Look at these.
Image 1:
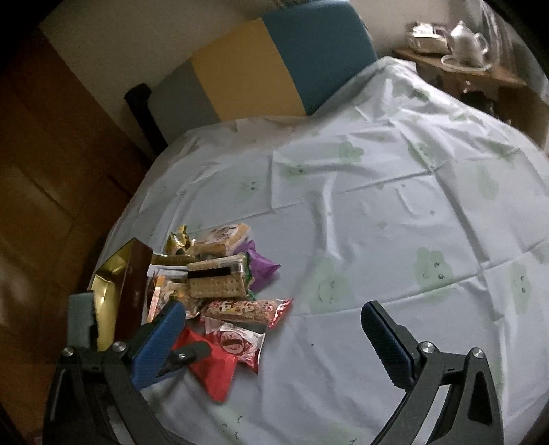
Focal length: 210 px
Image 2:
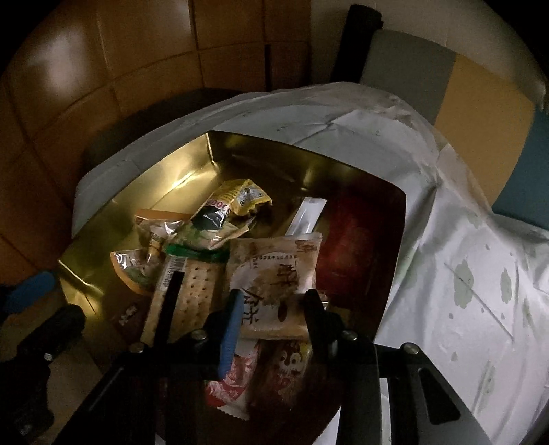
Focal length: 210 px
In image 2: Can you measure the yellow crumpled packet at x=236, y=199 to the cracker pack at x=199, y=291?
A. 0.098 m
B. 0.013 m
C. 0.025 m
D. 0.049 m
A.
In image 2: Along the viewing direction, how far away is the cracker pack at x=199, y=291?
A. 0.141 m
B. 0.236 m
A.
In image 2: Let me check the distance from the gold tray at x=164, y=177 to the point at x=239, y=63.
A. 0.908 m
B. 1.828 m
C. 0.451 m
A.
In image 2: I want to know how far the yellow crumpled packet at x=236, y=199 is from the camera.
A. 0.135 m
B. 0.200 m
B.
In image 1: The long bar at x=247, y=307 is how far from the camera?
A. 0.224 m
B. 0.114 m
A.
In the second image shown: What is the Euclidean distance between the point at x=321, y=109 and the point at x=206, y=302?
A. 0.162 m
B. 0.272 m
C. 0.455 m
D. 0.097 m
C.
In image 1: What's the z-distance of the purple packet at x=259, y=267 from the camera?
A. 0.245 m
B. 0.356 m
A.
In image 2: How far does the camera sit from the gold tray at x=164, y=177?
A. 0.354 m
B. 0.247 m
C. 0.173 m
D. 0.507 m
B.
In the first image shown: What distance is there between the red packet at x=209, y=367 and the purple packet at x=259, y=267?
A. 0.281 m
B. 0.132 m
B.
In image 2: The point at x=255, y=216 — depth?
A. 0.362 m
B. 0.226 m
B.
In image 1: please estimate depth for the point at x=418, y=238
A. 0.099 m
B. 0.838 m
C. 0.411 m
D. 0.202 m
D.
